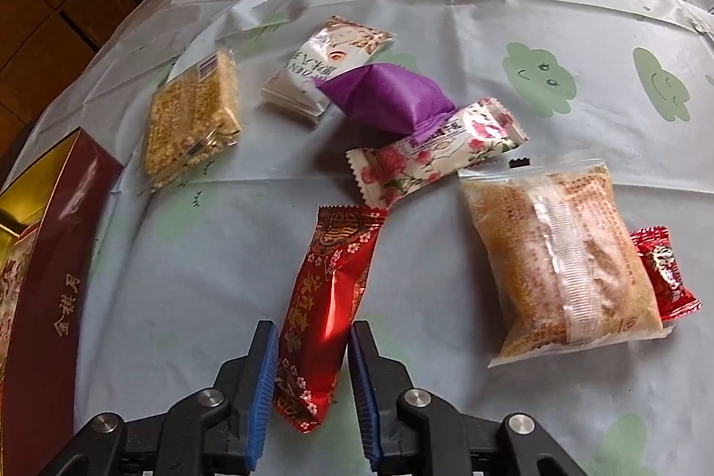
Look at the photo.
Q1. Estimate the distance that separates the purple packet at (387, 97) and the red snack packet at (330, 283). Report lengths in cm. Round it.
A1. Roughly 8cm in a straight line.

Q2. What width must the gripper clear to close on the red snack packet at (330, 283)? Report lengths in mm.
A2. Just about 23mm.

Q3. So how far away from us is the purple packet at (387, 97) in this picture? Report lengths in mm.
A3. The purple packet at (387, 97) sits about 137mm away.

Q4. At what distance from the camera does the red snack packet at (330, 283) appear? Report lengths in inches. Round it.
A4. The red snack packet at (330, 283) sits about 5in away.

